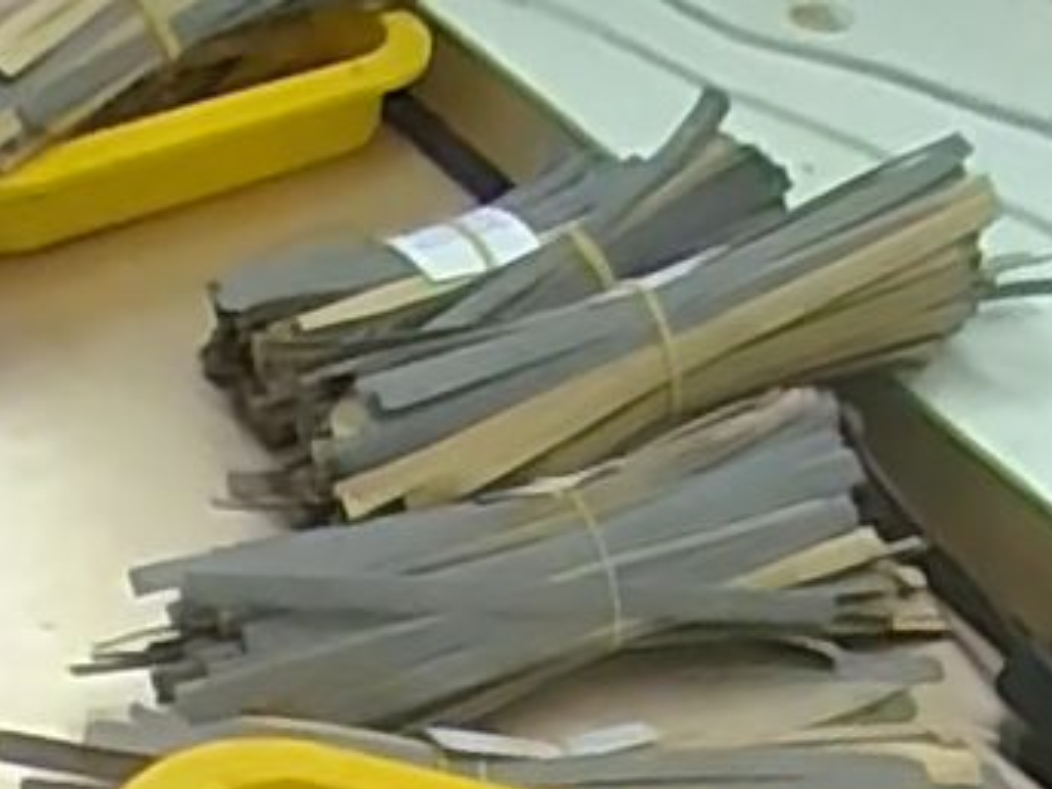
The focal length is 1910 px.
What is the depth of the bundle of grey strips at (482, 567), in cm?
48.3
